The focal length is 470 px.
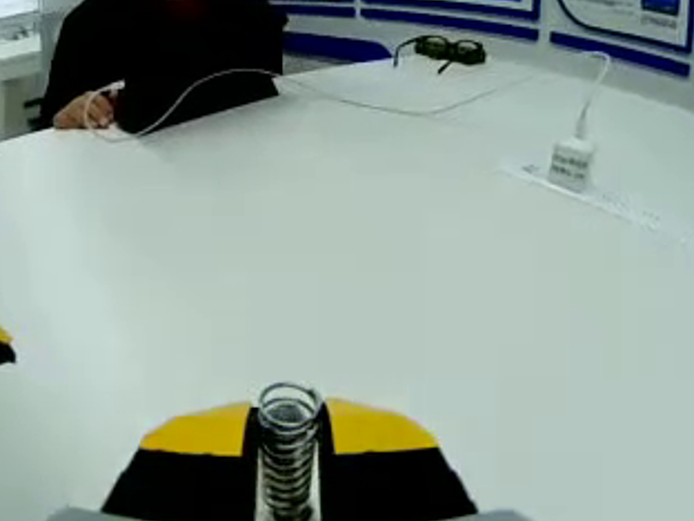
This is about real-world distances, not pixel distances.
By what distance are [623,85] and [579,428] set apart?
208.8cm

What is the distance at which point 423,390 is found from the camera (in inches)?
7.89

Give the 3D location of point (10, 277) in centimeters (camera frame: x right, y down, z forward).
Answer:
(-21.4, 1.9, 24.5)

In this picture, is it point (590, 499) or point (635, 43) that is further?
point (635, 43)

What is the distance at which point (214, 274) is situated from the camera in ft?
0.88

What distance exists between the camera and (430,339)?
22.8cm

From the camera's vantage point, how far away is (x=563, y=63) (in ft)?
6.22

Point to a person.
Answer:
[161,12]

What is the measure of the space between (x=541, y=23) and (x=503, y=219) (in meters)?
2.04

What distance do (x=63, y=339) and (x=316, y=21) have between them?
322.1 centimetres

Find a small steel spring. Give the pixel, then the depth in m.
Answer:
(288, 455), 0.119 m

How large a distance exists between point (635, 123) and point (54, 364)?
2.421 ft

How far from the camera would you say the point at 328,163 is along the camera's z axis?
416mm

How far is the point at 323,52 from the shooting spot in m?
3.05

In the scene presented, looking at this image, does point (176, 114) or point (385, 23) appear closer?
point (176, 114)

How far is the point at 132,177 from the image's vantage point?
0.39m

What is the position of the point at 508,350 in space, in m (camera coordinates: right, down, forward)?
(0.080, 0.046, 0.221)

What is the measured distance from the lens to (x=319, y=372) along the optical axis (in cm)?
20.8

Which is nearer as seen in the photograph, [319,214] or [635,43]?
[319,214]
